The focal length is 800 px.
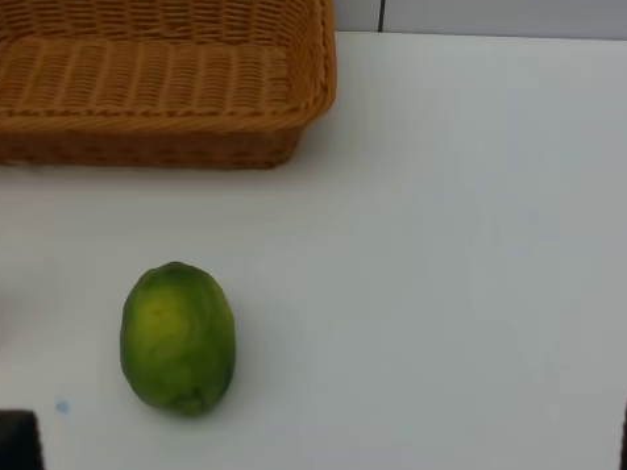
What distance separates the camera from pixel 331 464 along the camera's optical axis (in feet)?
1.329

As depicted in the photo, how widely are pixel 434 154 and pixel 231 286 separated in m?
0.182

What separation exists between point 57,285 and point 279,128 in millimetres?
164

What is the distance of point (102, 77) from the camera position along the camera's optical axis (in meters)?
0.619

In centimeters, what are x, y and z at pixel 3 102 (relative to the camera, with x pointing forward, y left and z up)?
(59.7, 22.9, 9.8)

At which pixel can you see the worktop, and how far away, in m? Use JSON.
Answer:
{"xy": [477, 248], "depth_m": 0.508}

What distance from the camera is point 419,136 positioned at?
1.913ft

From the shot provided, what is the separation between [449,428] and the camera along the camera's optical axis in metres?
0.420

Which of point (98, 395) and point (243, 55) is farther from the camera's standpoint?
point (243, 55)

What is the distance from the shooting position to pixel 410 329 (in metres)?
0.463

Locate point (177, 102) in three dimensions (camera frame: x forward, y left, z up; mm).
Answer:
(598, 102, 99)

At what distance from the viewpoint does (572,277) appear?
493 mm

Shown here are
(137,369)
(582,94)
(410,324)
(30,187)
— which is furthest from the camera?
(582,94)

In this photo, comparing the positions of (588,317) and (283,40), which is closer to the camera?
(588,317)

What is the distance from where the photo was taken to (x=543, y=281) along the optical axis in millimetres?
490

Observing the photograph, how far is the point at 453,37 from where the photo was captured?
668 millimetres

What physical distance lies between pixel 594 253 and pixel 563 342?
77 millimetres

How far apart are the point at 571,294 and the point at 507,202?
8.3 cm
